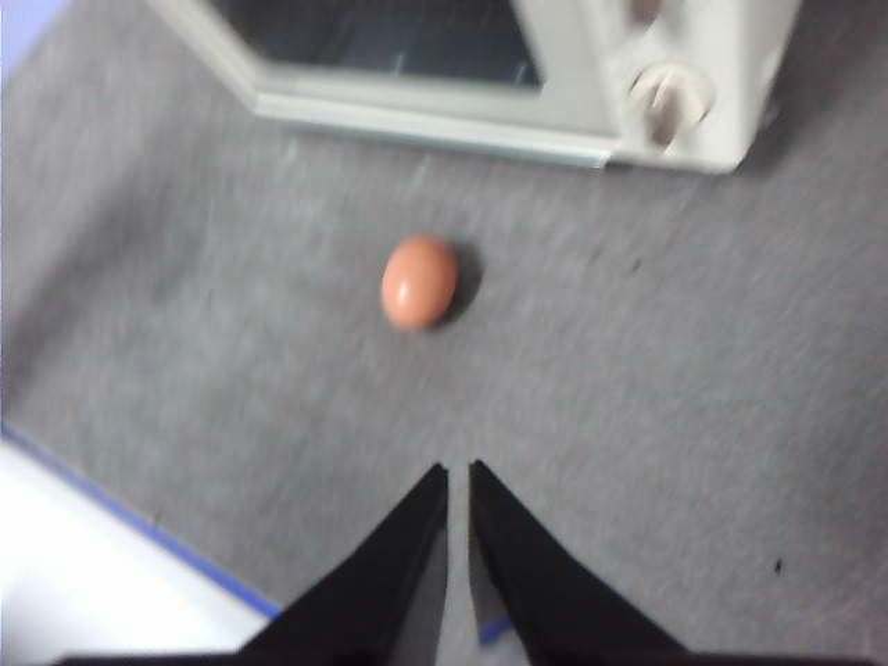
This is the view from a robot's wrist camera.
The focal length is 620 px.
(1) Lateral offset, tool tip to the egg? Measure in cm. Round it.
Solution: 2 centimeters to the left, more or less.
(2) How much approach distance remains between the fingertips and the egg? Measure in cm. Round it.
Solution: Approx. 24 centimeters.
